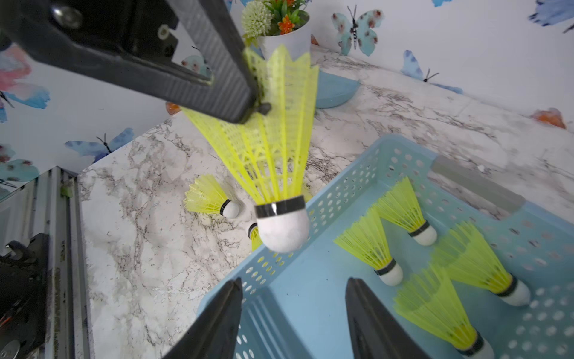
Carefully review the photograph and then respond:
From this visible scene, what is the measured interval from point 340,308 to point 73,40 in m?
0.279

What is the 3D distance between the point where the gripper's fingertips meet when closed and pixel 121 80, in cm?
9.9

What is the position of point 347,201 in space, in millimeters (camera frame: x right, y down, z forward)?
(84, 30, 286)

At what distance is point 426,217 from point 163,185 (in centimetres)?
45.9

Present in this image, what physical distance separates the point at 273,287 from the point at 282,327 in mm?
41

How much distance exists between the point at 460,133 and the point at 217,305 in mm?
436

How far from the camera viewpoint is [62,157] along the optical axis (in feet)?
1.636

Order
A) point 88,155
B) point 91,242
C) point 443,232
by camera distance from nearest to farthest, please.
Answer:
point 443,232, point 91,242, point 88,155

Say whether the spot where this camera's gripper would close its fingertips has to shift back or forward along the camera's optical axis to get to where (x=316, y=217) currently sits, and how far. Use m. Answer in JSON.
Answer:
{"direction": "forward", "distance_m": 0.153}

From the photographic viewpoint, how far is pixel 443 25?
0.362 m

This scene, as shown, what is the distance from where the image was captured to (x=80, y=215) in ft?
1.305

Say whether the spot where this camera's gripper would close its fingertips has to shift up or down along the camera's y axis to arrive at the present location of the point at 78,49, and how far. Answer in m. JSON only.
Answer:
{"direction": "up", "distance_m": 0.083}

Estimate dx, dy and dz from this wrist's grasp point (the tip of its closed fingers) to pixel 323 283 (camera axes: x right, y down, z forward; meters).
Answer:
(0.044, 0.072, 0.156)

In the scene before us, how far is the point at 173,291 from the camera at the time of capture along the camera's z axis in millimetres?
282

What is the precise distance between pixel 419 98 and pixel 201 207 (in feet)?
1.500

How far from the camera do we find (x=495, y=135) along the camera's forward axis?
330 millimetres

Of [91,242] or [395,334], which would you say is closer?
[395,334]

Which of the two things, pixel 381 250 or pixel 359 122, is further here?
pixel 359 122

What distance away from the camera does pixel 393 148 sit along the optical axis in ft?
0.857

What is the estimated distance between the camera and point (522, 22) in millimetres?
293

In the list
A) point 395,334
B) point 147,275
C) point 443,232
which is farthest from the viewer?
point 147,275

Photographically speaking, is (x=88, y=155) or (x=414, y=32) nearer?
(x=414, y=32)

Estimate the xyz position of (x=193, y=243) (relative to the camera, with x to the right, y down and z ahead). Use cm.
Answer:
(-15.0, 9.7, 31.9)

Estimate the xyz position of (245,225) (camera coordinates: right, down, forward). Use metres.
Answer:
(-0.068, 0.070, 0.322)

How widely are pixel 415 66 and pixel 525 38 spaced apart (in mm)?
161

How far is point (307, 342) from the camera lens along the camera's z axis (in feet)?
0.733

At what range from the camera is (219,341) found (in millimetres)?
62
